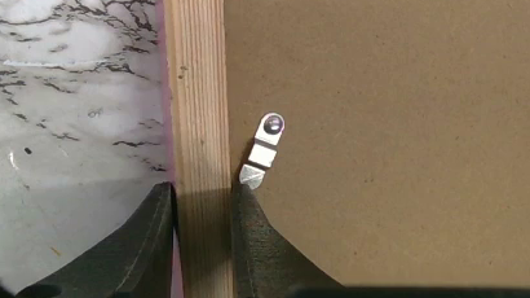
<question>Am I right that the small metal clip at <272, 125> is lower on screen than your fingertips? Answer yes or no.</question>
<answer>No.</answer>
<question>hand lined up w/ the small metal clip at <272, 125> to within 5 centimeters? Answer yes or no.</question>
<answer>Yes.</answer>
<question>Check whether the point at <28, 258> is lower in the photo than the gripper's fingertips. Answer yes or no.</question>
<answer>Yes.</answer>
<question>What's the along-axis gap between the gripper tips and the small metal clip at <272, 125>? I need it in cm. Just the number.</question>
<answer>1.8</answer>
